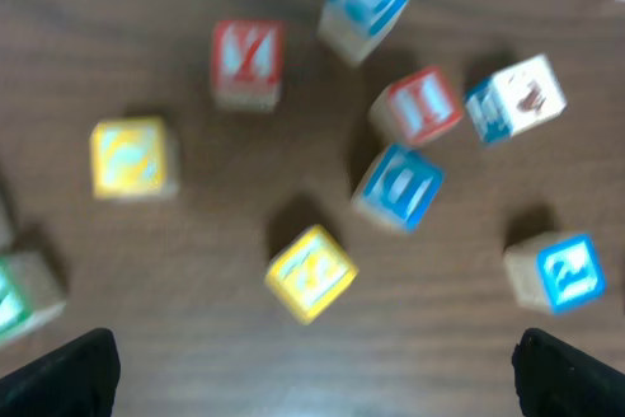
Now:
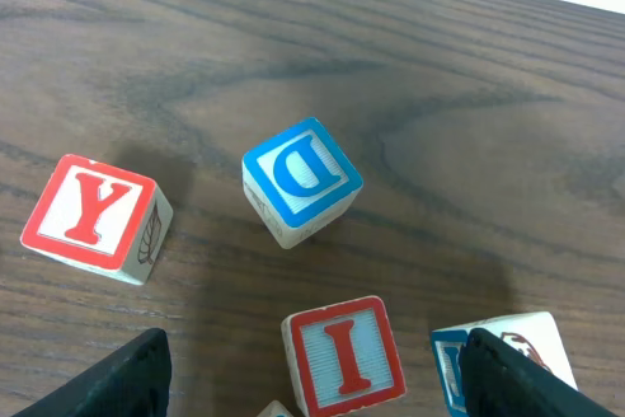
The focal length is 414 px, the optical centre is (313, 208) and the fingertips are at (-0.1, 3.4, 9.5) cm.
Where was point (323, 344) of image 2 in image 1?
[407, 100]
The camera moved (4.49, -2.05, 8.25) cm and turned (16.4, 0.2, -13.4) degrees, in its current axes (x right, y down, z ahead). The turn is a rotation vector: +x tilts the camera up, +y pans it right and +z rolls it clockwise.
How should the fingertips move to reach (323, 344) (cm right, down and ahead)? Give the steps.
Match in image 1: (407, 100)
Lens distortion: small
Without the rotation = (407, 100) rotated by (-16.4, -0.2, 13.4) degrees = (411, 244)
Disparity in y = 244 − 344 = -100 px
Pixels from centre = 244 − 208 = 36 px
Depth = (focal length × move down − pixels from centre × move ahead) / disparity = (414 × (-2.05) − 36 × 8.25) / (-100) = (-848.7 − 297) / (-100) = -1145.7 / (-100) = 11.5 cm
Right of the camera = (x − centre x) × depth / focal length = (323 − 313) × 11.5 / 414 = 0.3 cm
Down from the camera = (y − centre y) × depth / focal length = (344 − 208) × 11.5 / 414 = 3.8 cm
From the fingertips = (right, down, depth) − fingertips = (0.3, 3.8, 11.5) − (-0.1, 3.4, 9.5) = (0.4, 0.4, 2.0) cm
Would closing now pinch that exact spot? no
